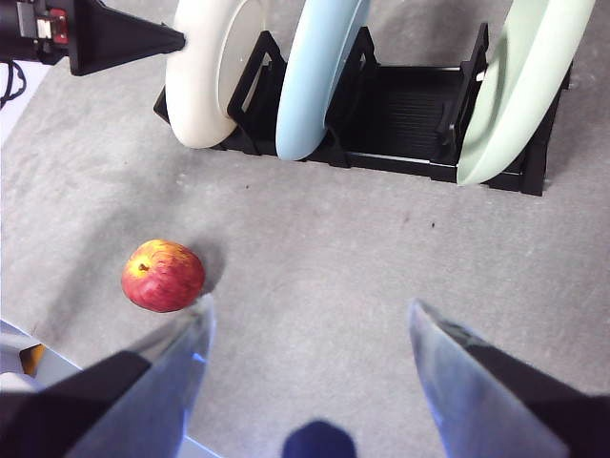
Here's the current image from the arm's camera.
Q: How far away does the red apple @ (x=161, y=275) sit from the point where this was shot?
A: 41.5cm.
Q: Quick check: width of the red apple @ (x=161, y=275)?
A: 7.5cm.
